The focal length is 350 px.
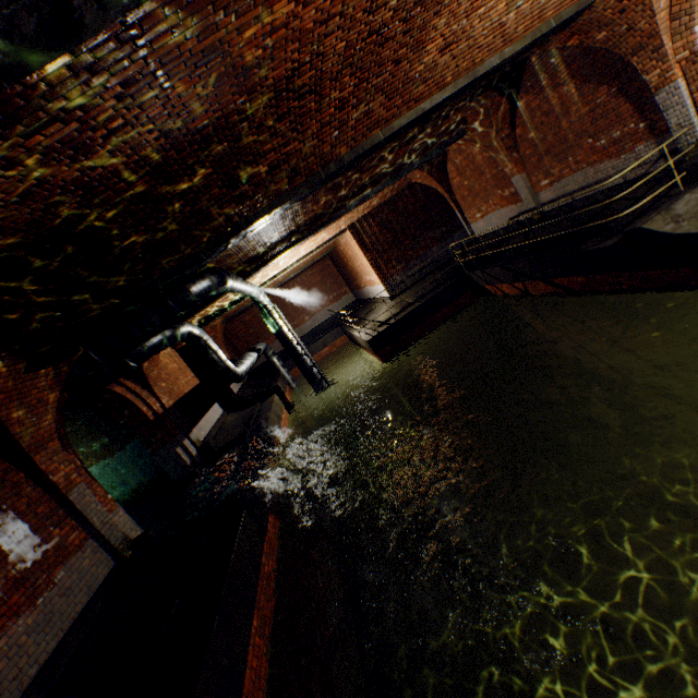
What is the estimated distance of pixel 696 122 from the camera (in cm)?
701

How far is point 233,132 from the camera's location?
13.2 feet

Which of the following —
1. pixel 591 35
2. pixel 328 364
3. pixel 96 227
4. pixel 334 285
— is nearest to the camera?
pixel 96 227

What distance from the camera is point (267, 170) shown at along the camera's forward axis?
205 inches

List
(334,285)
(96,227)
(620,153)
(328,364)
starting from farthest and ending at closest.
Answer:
(334,285), (328,364), (620,153), (96,227)

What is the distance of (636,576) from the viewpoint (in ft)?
22.8

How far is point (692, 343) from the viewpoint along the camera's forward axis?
24.7 ft

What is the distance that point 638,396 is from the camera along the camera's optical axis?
963 centimetres

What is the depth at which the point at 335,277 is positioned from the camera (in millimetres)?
25969

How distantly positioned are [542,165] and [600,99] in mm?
2558

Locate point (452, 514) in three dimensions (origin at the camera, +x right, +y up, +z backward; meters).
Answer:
(3.27, -5.24, -11.06)

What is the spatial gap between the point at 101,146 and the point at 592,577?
10.6 metres

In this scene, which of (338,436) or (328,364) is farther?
(328,364)

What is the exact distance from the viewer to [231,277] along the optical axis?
29.3 ft

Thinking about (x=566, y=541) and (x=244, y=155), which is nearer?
(x=244, y=155)

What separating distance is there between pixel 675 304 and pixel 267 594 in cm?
983

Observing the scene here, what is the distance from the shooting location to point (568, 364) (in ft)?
39.7

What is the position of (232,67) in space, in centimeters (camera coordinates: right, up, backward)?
(-101, 245, -304)

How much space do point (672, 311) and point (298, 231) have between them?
30.8ft

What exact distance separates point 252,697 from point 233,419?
11106 mm

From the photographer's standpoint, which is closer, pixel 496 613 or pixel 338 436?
pixel 496 613

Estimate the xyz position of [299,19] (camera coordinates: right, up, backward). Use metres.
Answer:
(-0.42, 2.82, -2.99)

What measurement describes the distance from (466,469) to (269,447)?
22.6 ft
